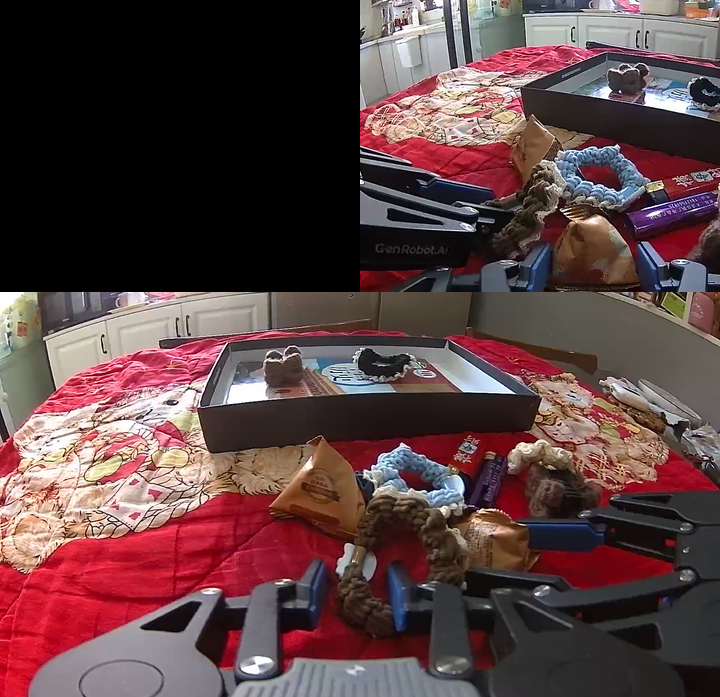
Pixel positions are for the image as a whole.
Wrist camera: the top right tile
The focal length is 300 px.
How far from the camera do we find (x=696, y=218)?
174mm

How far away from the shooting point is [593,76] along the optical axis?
17.79 inches

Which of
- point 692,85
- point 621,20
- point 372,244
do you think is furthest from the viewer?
point 621,20

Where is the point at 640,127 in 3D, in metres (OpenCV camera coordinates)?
(0.090, -0.018, 0.265)

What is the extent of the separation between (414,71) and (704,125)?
313.1 centimetres

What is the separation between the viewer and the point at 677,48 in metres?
1.574

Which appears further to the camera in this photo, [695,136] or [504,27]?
[504,27]

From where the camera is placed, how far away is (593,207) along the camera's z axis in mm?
179

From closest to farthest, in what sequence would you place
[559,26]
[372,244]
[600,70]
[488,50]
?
[372,244] → [600,70] → [559,26] → [488,50]

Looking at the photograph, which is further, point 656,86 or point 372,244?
point 656,86

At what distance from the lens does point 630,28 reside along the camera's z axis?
1.702 m

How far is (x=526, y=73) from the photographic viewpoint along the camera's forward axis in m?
0.537

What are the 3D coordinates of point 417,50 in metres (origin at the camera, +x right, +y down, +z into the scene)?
(-1.225, -0.939, 2.711)

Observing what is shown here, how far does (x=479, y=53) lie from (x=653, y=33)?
1.236m

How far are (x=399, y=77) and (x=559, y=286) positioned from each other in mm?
3493

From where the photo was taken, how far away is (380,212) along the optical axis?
10.4 cm

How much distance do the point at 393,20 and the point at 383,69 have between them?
0.646 m

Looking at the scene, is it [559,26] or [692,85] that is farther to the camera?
[559,26]

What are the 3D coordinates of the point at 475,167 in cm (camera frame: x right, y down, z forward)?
(-5.9, 1.8, 27.1)

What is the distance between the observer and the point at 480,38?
2.138m

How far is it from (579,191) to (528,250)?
5.5cm

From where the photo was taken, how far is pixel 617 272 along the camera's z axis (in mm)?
137

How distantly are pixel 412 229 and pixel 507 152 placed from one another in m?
0.184
